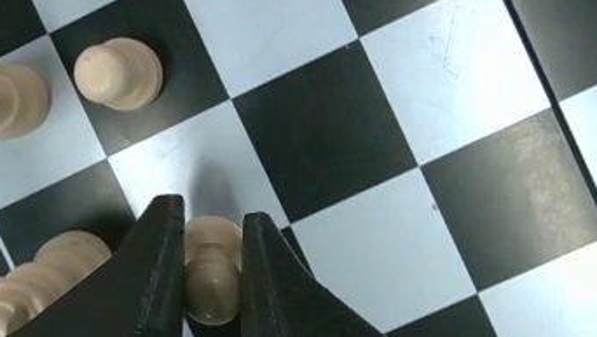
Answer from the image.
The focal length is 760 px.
the point at column 337, row 208 or the cream pawn at column 215, row 268 nearer to camera
Answer: The cream pawn at column 215, row 268.
What's the depth of the board at column 494, row 72 in this frame in centimeters? Roughly is fine.
Answer: 17 cm.
The point at column 32, row 88 — depth in centimeters? Roughly is fine.
Answer: 16 cm.
